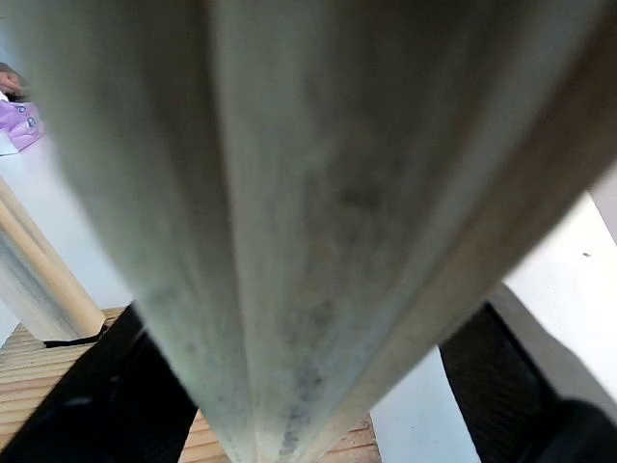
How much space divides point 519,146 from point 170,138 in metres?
0.044

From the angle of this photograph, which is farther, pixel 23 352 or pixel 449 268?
pixel 23 352

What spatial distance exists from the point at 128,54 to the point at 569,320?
1.013 ft

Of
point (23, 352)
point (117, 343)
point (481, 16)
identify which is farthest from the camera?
point (23, 352)

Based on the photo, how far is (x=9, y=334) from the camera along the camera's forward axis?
9.21 inches

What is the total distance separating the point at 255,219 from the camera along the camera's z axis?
0.041 meters

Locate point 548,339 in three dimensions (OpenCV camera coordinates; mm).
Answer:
(44, 17, 56)

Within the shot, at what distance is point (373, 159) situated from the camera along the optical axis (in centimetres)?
3.7

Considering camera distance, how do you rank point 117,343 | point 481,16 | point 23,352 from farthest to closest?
point 23,352 > point 117,343 > point 481,16

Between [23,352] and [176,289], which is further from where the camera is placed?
[23,352]

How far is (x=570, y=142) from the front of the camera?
0.038 m

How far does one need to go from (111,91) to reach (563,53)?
0.175 ft

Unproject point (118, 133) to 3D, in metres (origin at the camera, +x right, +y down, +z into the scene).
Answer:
(-0.025, -0.014, 0.036)

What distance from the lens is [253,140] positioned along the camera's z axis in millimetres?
36

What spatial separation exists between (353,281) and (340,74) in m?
0.028

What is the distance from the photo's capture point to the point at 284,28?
0.031m

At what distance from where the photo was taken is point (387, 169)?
38 millimetres

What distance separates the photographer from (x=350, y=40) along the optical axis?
0.104 ft

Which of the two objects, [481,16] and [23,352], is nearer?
[481,16]

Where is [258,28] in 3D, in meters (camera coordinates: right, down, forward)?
(-0.006, -0.024, 0.031)

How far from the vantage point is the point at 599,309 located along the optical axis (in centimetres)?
24.0

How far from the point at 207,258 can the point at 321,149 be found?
0.078 ft

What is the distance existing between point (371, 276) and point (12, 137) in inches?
29.06
